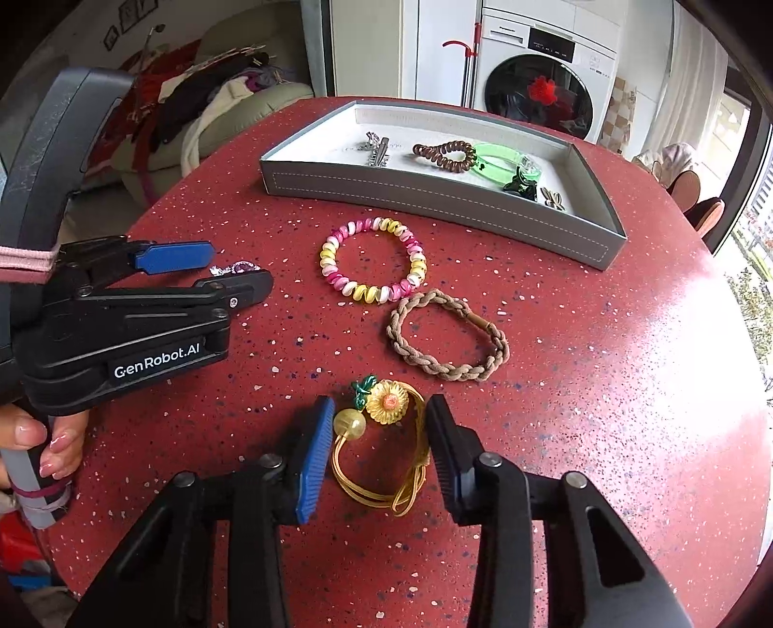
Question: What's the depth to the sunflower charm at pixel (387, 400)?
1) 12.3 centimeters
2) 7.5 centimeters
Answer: 1)

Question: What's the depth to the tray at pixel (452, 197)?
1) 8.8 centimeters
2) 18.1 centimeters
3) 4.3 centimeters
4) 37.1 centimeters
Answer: 2)

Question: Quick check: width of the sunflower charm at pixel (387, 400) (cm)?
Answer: 1.8 centimeters.

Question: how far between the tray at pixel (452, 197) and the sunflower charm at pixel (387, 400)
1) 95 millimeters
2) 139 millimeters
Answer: 2)

